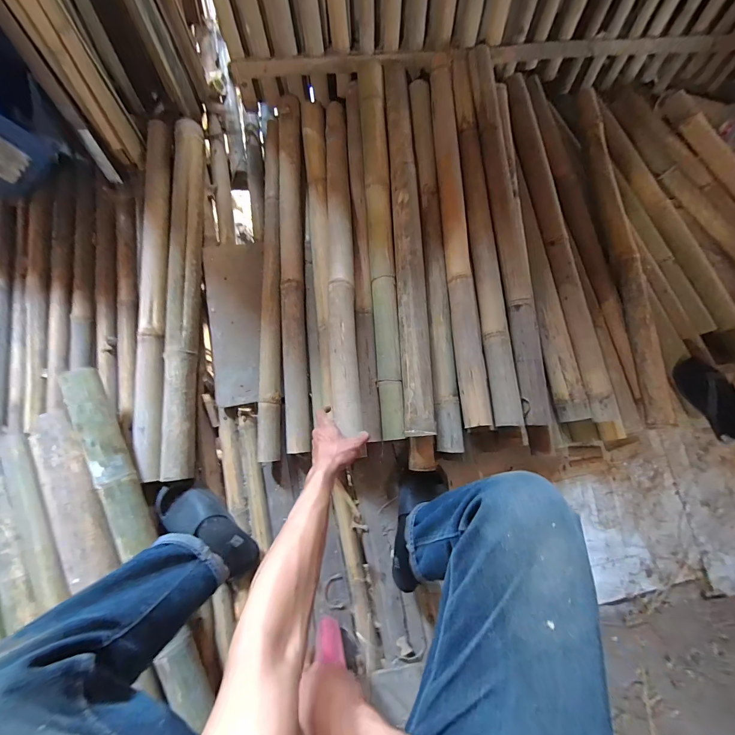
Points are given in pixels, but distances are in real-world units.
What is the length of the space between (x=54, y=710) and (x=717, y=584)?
1351mm

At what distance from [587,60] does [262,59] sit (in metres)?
0.977

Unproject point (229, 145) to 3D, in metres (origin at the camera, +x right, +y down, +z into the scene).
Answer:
(-0.447, -0.719, 1.102)

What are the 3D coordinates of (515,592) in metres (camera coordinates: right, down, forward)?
(0.153, 0.231, 0.350)

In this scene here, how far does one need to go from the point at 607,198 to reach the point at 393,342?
74.2cm

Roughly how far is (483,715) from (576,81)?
62.11 inches

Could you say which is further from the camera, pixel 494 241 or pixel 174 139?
pixel 174 139

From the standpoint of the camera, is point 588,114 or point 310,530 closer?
point 310,530

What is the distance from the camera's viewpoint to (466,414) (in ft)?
2.522

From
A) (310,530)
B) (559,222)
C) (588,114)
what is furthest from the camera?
(588,114)

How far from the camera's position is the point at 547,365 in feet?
2.805

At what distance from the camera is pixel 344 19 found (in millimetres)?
889

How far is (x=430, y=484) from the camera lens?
0.842 meters

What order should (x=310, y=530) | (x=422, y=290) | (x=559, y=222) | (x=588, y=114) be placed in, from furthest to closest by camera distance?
(x=588, y=114)
(x=559, y=222)
(x=422, y=290)
(x=310, y=530)

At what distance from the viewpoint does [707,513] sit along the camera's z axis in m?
0.909

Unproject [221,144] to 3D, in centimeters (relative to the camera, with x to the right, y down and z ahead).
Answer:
(-45.5, -69.6, 106.1)

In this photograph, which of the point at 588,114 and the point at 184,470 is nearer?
the point at 184,470

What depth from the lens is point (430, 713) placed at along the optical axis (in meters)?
0.386

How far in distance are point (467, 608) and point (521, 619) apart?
0.064 meters

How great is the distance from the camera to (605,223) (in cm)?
94.3

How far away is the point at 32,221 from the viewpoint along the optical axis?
3.129 ft

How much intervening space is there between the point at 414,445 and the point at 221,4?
46.22 inches

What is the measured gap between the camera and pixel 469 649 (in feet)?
1.240
